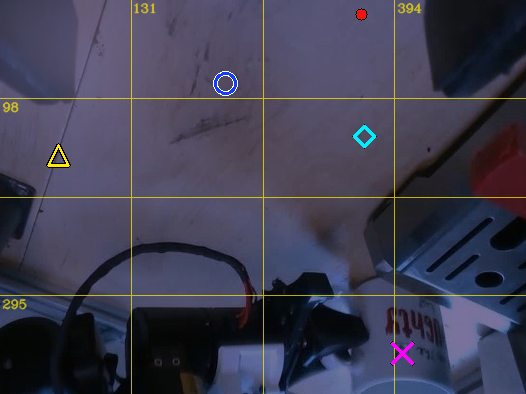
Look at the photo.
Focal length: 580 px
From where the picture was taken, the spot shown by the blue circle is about 396 millimetres away.
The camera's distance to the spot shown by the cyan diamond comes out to 410 millimetres.
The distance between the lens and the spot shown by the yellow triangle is 469 millimetres.
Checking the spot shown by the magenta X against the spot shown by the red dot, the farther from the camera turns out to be the spot shown by the magenta X.
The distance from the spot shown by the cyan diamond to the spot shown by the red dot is 93 millimetres.
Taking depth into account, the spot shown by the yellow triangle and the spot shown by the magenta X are 315 millimetres apart.
